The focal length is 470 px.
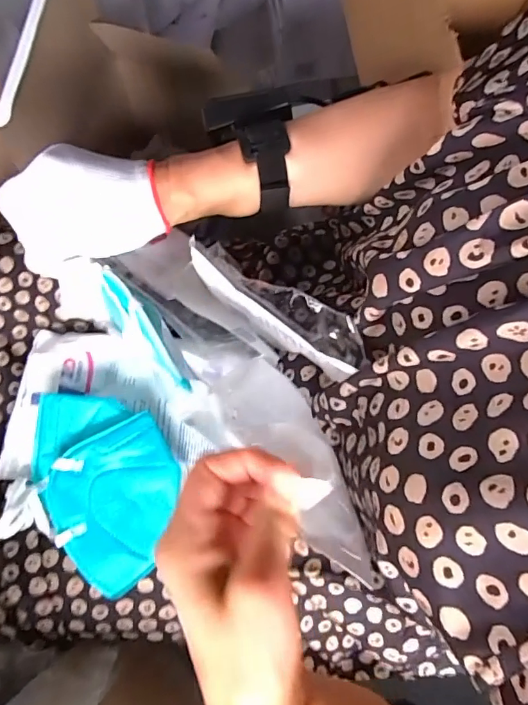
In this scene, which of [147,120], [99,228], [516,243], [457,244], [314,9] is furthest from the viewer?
[314,9]

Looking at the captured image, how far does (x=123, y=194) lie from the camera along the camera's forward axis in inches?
12.58

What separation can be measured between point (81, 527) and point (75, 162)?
0.280 meters

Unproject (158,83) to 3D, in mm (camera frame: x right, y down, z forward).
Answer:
(-163, -415, 703)

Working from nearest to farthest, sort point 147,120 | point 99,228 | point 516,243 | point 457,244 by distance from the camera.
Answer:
point 516,243 → point 457,244 → point 99,228 → point 147,120

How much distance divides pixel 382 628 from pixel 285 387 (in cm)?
20.0

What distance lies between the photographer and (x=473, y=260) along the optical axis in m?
0.194

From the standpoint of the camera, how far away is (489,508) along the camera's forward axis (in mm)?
180

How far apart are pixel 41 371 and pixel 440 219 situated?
1.152ft

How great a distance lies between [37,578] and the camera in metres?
0.382

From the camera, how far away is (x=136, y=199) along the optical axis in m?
0.325

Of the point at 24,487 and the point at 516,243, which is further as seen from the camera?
the point at 24,487

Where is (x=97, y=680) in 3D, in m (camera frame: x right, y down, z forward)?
(-0.131, 0.257, 0.380)

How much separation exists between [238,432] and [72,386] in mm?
197

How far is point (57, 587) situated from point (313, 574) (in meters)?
0.206

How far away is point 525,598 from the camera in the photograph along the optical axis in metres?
0.175

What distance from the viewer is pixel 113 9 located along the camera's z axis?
0.967 m

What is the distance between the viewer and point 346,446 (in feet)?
1.021

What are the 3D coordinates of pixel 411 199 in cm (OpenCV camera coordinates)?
(9.2, -9.6, 29.3)

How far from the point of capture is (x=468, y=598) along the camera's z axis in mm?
195

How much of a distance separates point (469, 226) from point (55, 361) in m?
0.357

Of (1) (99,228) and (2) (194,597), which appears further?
(1) (99,228)

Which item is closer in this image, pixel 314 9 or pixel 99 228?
pixel 99 228
